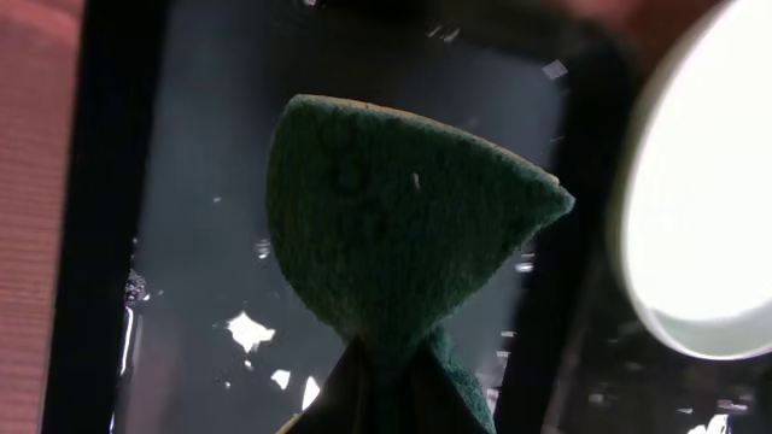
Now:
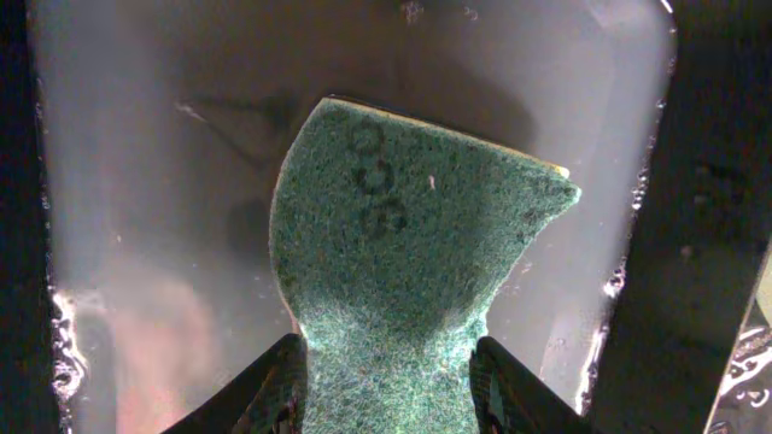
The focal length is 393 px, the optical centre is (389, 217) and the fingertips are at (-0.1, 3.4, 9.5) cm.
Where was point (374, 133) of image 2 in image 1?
[346, 130]
